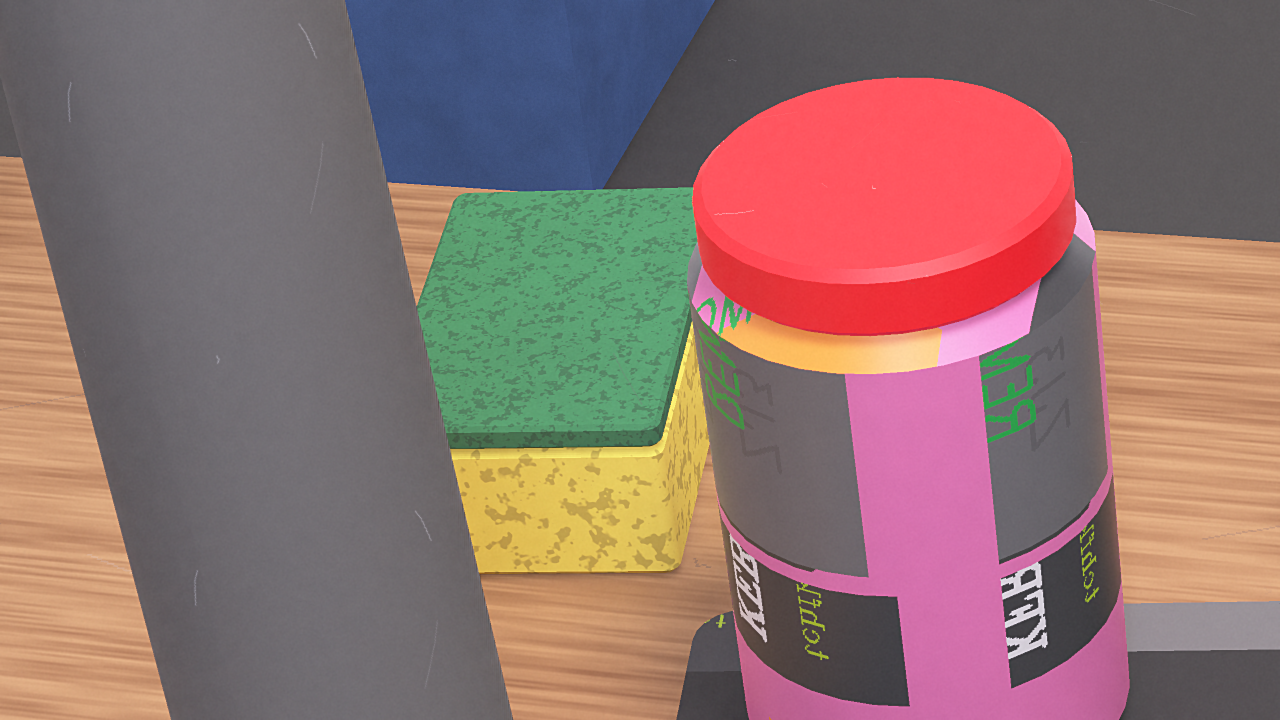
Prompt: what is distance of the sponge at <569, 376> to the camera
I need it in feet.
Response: 3.1

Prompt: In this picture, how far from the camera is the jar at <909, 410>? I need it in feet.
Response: 2.7

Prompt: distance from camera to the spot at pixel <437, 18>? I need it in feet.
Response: 8.5

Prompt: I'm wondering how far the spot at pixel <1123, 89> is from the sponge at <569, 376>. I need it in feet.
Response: 5.8

